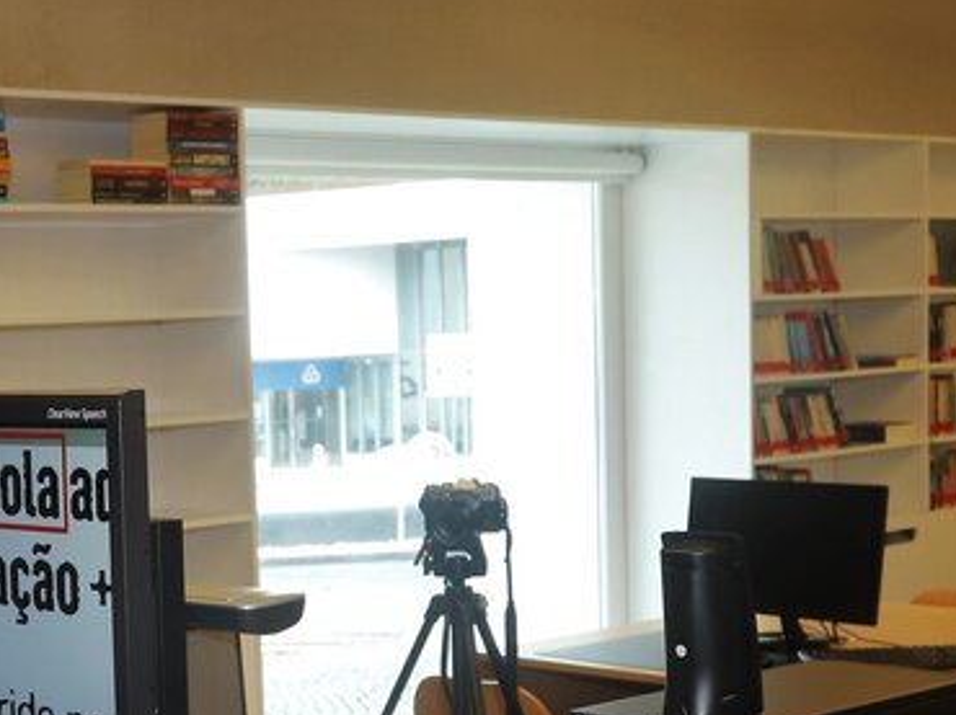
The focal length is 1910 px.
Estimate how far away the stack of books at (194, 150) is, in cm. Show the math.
Edge pixels: (133, 152), (243, 152)
Real size ≈ 30.6 cm
Apparent size = 243 − 133 = 110 px
Distance from the camera = focal length × real size ÷ apparent size = 1910 × 30.6 ÷ 110 = 531.3 cm
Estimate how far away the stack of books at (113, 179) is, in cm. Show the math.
Edge pixels: (58, 182), (170, 182)
Real size ≈ 30.3 cm
Apparent size = 170 − 58 = 112 px
Distance from the camera = focal length × real size ÷ apparent size = 1910 × 30.3 ÷ 112 = 516.7 cm
